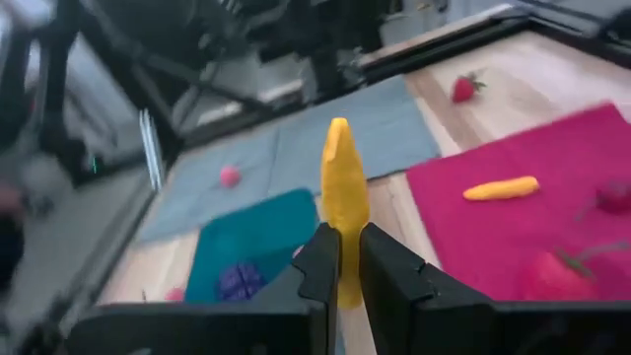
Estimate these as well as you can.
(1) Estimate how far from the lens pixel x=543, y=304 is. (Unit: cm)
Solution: 3.5 cm
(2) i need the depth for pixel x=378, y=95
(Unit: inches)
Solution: 21.5 in
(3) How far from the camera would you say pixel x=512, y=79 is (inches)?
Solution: 18.1 in
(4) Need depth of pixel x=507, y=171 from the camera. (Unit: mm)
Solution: 328 mm
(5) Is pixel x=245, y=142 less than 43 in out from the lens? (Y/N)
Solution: Y
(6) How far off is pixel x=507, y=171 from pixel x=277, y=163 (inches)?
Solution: 12.4 in
